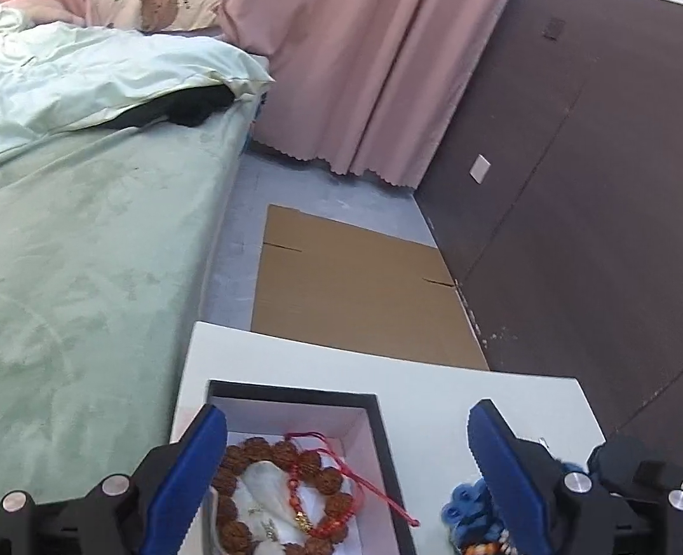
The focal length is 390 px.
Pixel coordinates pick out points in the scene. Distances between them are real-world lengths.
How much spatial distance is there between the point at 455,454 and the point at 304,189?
1.373m

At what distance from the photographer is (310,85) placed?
4.611 ft

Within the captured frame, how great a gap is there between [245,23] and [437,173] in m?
1.025

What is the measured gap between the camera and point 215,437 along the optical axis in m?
0.099

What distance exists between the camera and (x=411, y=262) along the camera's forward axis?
1383mm

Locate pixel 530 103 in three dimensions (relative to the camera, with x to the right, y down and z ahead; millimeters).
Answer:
(627, -595, 1109)

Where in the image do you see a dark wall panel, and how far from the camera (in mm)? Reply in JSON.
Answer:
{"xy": [635, 184], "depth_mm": 694}

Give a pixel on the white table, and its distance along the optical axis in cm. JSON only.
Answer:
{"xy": [323, 374], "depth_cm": 31.1}

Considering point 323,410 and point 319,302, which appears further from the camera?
point 319,302

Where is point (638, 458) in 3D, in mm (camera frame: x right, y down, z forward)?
(111, 66, 102)

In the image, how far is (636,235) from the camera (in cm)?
68.1

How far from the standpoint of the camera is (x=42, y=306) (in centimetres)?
25.2

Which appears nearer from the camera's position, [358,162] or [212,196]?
[212,196]

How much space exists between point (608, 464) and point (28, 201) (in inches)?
20.87

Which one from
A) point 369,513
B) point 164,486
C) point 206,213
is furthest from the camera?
point 206,213

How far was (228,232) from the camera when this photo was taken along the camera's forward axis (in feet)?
3.832

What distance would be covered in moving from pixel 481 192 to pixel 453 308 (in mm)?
431

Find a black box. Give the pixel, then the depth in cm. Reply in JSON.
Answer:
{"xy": [391, 492], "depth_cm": 19.3}

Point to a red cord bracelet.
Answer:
[330,492]

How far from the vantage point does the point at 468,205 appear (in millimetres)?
1377

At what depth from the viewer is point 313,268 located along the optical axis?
116.7cm

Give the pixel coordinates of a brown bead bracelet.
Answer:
[247, 501]
